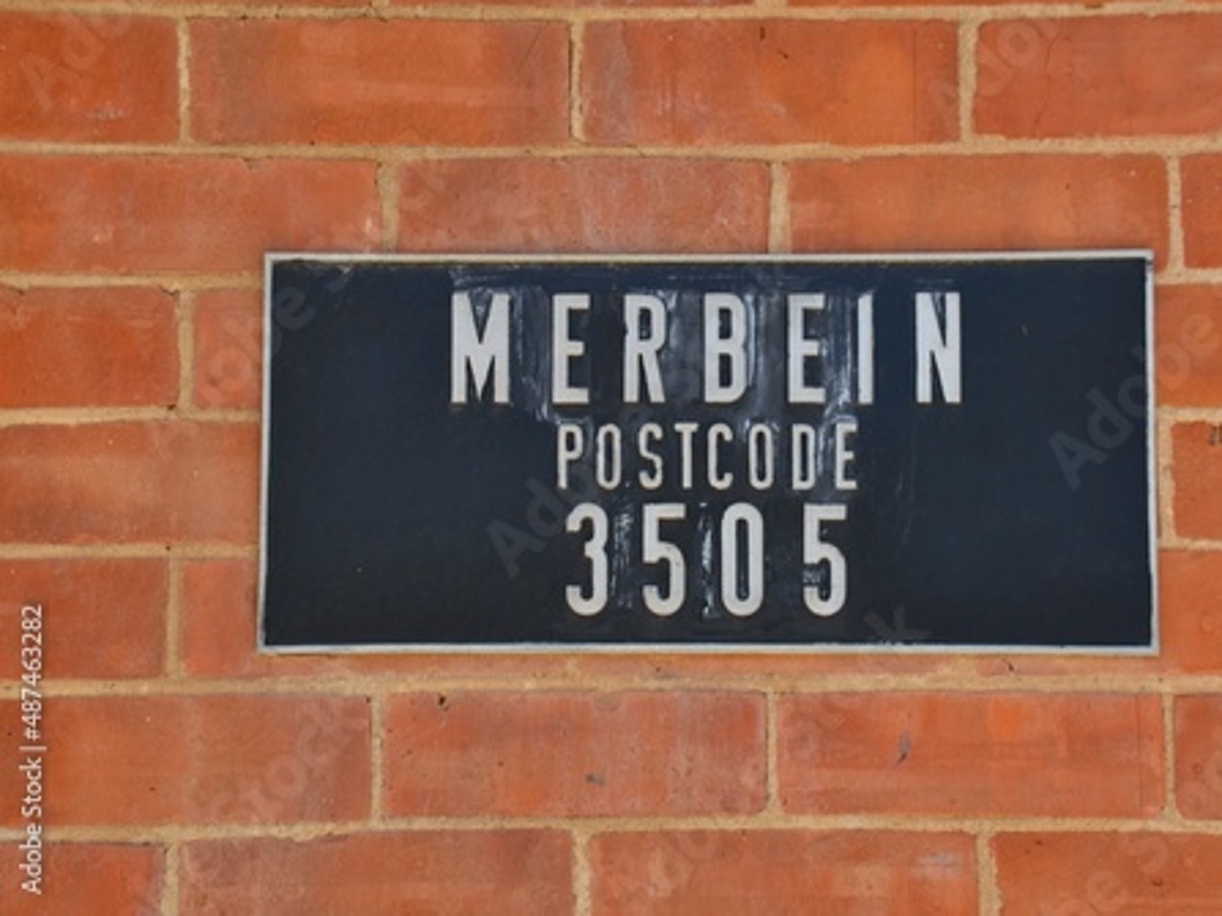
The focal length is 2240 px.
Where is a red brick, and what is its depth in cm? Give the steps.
Location: (575, 753)
Edge pixels: (386, 756), (764, 753)
Apparent size = √((764 - 386)² + (756 - 753)²) = 378 px
Real size ≈ 22.6 cm
Distance from the camera = focal length · real size / apparent size = 2240 · 22.6 / 378 = 133.9 cm
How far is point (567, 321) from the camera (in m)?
1.348
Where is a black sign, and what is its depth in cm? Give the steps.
Location: (712, 449)
Edge pixels: (269, 449), (1146, 449)
Apparent size = 1146 - 269 = 877 px
Real size ≈ 52.5 cm
Distance from the camera = focal length · real size / apparent size = 2240 · 52.5 / 877 = 134.1 cm
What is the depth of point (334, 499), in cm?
134.2
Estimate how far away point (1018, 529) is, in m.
1.337
